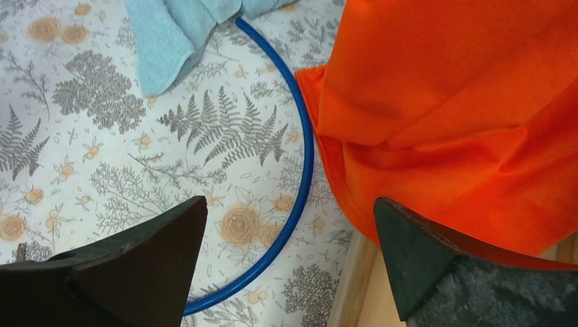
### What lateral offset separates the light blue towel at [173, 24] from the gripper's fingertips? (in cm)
Just about 13.7 centimetres left.

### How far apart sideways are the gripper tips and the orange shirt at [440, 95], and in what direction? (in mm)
Best guess: 116 millimetres right.

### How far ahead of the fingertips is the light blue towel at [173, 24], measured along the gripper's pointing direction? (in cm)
Roughly 26.4 centimetres ahead of the tips.

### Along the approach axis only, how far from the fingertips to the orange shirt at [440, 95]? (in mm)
Approximately 107 millimetres.

